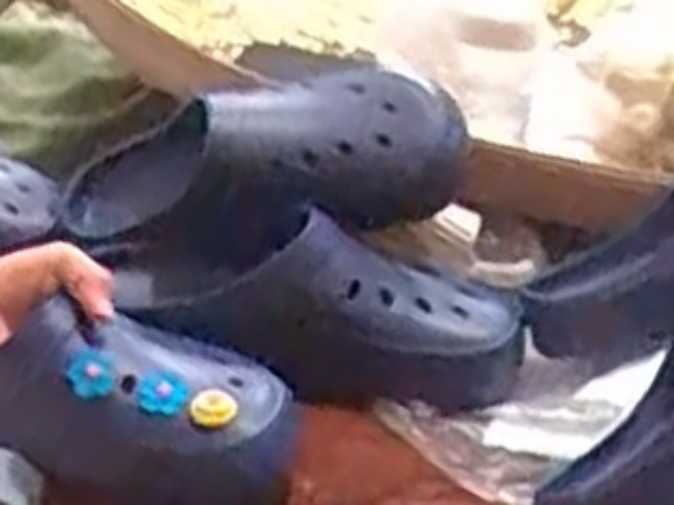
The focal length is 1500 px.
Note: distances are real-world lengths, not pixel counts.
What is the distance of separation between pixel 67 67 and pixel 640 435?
1.371 meters

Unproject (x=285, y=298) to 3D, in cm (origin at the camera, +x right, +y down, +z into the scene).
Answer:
(-3.4, 3.0, 98.4)

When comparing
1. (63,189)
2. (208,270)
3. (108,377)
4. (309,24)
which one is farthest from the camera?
(309,24)

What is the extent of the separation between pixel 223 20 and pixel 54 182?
0.336m

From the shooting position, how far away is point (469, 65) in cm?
120.8

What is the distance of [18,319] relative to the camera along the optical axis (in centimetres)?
85.0

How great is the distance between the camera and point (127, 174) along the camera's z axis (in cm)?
107.4

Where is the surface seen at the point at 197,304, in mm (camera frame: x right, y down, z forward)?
(-95, 36, 1025)

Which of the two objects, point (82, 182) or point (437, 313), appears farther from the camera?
point (82, 182)

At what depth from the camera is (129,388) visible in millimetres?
820

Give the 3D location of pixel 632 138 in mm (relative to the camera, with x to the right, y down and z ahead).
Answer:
(208, -81, 1067)

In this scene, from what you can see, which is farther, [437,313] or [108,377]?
[437,313]

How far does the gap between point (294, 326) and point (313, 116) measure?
141mm

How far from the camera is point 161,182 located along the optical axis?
106.0 cm

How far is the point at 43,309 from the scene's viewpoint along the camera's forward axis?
84.7cm

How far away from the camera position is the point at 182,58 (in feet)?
3.786

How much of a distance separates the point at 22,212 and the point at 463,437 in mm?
396

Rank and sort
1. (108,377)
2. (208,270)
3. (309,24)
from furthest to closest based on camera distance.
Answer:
1. (309,24)
2. (208,270)
3. (108,377)

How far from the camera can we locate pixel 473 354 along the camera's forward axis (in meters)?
0.955

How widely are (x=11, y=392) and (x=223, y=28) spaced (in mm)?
616

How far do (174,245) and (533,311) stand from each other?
0.830 ft

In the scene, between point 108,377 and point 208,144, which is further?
point 208,144

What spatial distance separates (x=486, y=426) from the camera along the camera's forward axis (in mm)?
937
